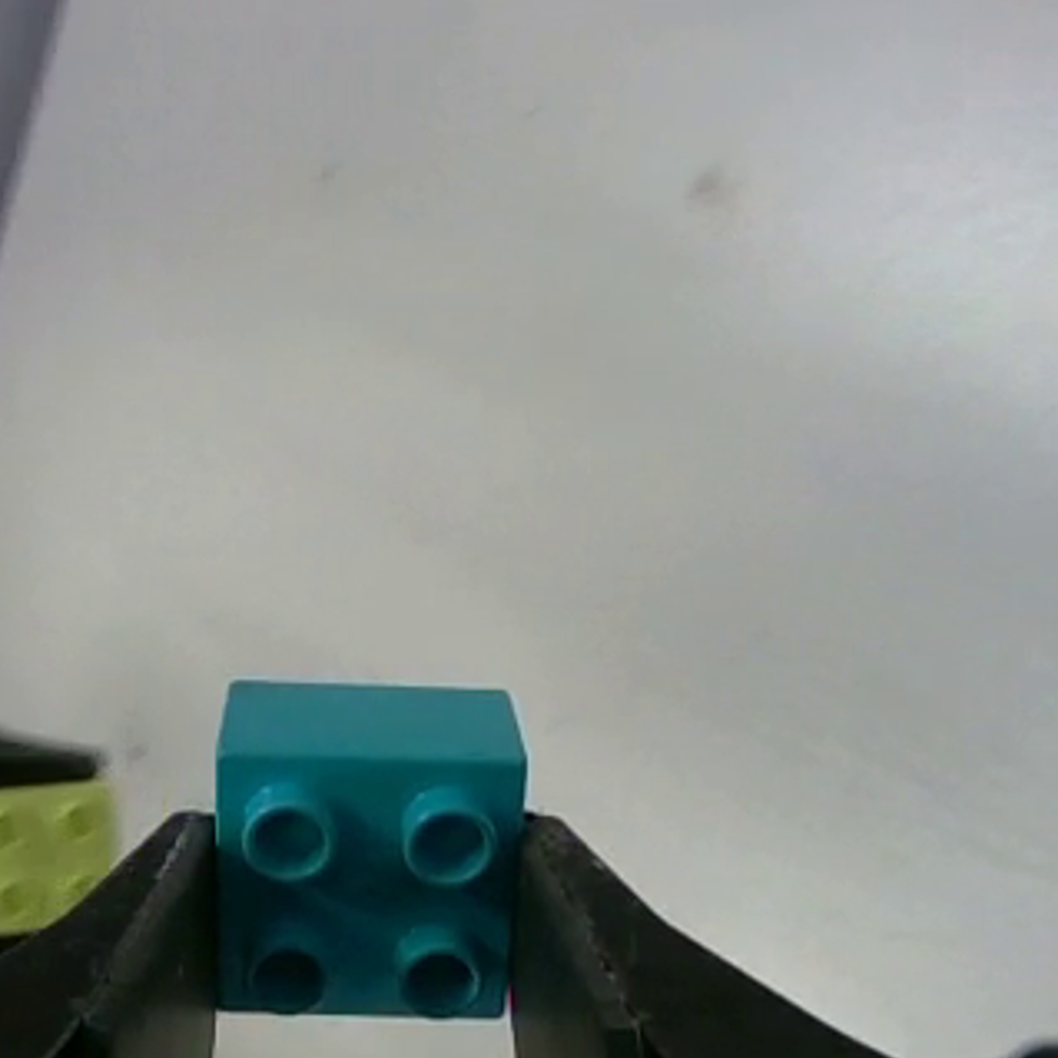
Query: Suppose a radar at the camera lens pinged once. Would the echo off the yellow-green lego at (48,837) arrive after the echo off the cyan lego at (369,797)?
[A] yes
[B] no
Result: [A]
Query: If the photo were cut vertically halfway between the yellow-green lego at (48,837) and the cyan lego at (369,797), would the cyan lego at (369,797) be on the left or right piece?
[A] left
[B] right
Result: [B]
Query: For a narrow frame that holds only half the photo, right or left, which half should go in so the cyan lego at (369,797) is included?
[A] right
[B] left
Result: [B]
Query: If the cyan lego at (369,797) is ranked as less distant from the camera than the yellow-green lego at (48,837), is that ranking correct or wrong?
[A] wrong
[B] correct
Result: [B]
